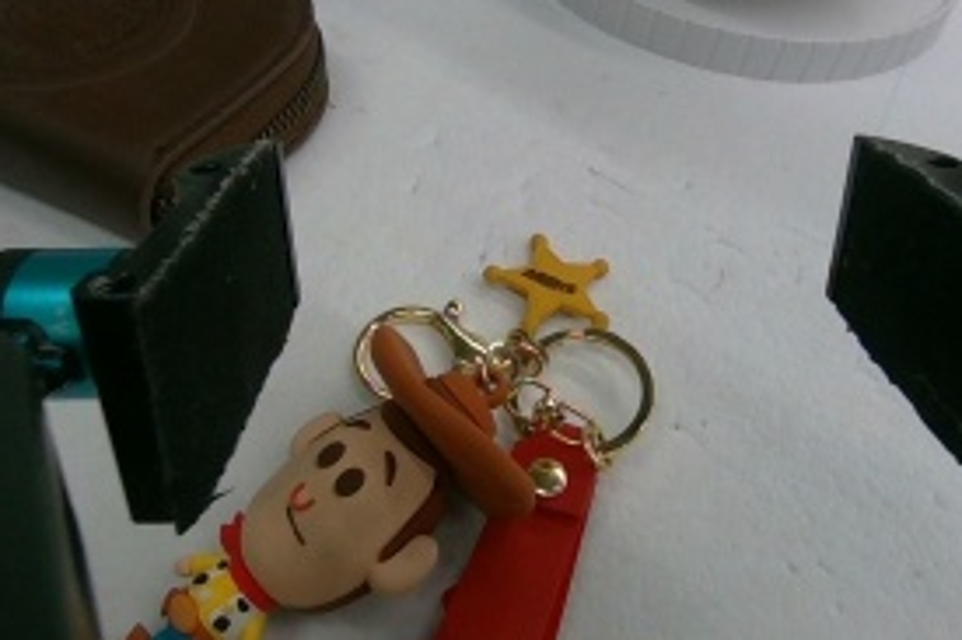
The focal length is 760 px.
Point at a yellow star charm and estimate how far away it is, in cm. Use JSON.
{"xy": [550, 281], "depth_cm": 17.6}
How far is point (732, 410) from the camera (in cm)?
16.0
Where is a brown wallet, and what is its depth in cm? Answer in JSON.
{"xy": [89, 50], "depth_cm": 17.8}
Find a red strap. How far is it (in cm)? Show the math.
Pixel: (505, 599)
Opposite edges: (479, 537), (574, 561)
Apparent size = sqrt((574 - 479)^2 + (561 - 537)^2) = 98 px
Actual size: about 1.7 cm
Depth = focal length * actual size / apparent size = 760 * 1.7 / 98 = 13.2 cm
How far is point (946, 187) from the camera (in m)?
0.089
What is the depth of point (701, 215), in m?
0.199
